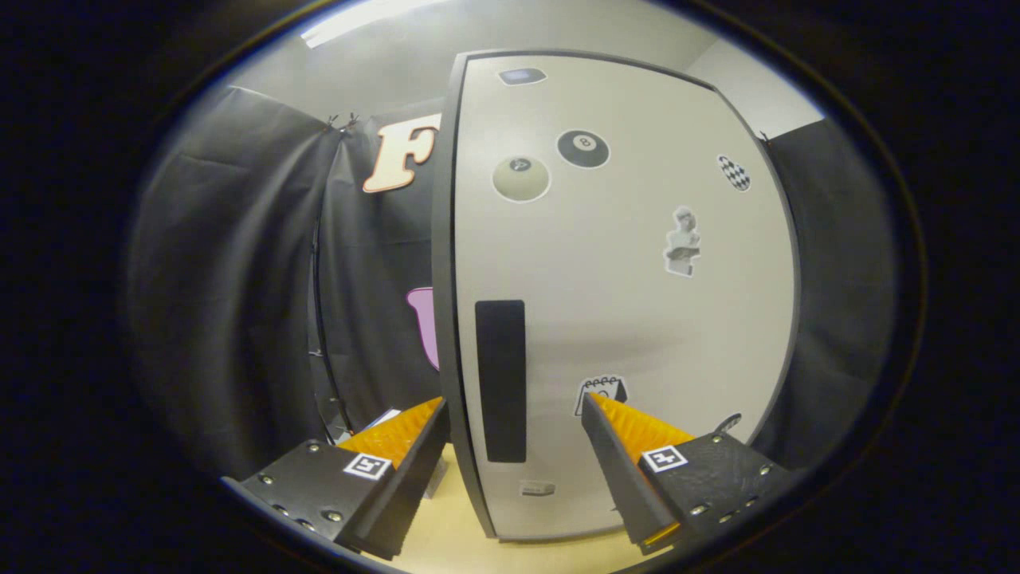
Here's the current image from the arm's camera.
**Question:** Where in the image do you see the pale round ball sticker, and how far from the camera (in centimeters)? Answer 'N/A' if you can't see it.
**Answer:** 521,178, 17.7 cm

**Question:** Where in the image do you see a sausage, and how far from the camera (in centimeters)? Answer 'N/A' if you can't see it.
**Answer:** N/A

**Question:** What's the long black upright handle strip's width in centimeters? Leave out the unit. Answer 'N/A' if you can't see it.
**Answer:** 3.5

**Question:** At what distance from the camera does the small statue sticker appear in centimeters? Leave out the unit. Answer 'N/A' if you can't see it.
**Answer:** 17.6

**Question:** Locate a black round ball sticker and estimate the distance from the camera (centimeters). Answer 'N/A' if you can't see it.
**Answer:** 582,149, 17.4 cm

